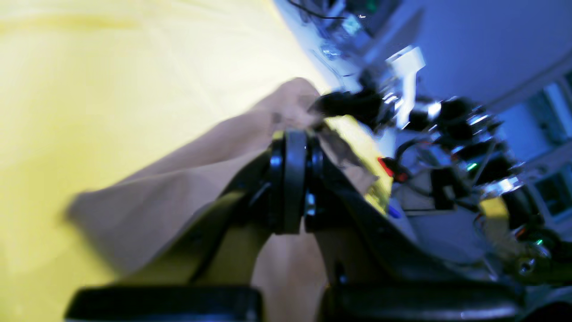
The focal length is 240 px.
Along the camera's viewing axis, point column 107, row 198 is 13.6 cm out.
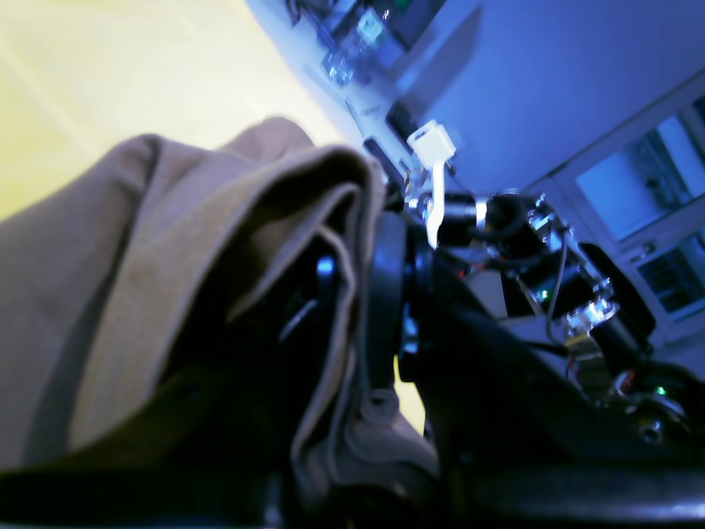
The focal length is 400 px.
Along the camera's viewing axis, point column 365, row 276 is 9.3 cm out.
